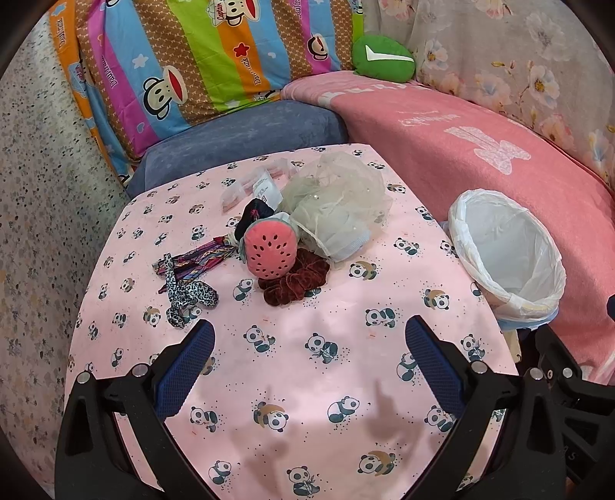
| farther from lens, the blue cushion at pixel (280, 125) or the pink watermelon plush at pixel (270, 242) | the blue cushion |
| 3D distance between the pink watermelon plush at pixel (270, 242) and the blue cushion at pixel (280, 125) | 64 centimeters |
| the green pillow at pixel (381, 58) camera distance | 90 centimeters |
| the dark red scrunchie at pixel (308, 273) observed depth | 27 centimeters |
